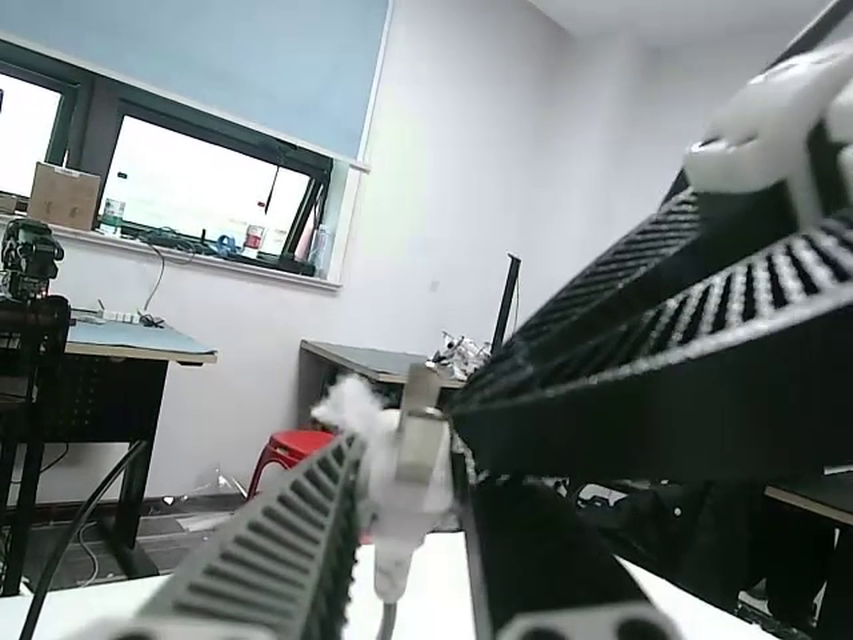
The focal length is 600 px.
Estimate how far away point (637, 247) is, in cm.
10.7
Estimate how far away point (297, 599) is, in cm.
8.4
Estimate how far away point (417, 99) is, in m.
2.47
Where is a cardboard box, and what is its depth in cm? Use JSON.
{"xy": [63, 195], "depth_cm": 177.4}
